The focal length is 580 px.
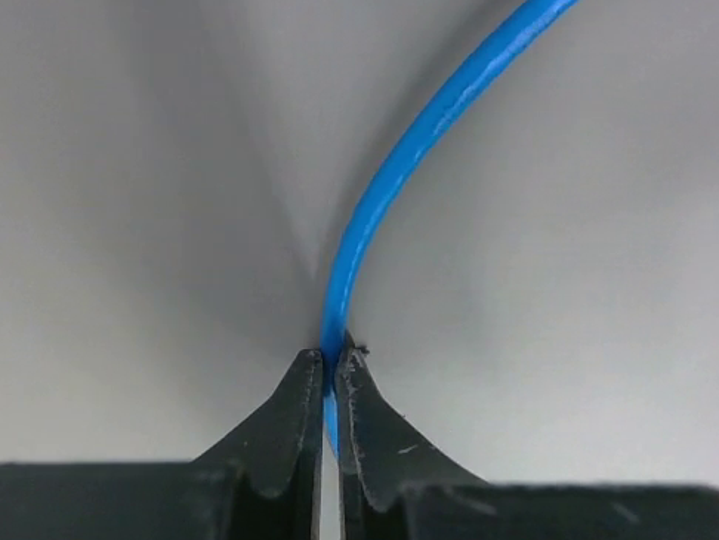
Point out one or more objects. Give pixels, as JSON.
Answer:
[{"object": "thin blue cable", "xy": [438, 113]}]

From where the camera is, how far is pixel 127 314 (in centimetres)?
14.7

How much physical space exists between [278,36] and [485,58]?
0.129 feet

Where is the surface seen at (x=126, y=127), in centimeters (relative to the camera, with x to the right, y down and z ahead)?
(-5.1, -3.1, 12.3)

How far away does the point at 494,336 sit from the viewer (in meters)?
0.141

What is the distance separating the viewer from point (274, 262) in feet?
0.447

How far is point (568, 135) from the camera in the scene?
0.383 ft

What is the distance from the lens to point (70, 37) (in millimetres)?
115

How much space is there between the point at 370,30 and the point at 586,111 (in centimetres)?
4.4

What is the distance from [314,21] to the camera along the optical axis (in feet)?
0.363

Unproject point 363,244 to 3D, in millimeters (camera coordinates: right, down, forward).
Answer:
(1, -5, 127)

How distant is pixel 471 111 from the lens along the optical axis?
116 millimetres

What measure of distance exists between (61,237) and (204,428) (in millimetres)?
67

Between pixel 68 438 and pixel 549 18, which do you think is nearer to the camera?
pixel 549 18

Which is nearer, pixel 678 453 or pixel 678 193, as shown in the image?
pixel 678 193

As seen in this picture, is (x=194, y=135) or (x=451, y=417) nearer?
(x=194, y=135)

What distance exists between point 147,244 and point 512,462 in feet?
0.370

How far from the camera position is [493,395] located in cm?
14.9
